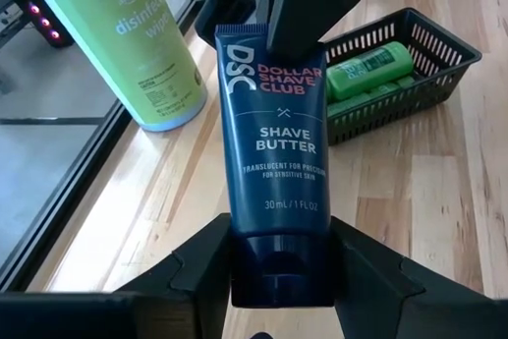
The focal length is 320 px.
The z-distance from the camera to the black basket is 30.3 centimetres.
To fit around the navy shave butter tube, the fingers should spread 3.2 centimetres.
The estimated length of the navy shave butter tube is 7.8 centimetres.
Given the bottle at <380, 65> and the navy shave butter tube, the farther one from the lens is the bottle.
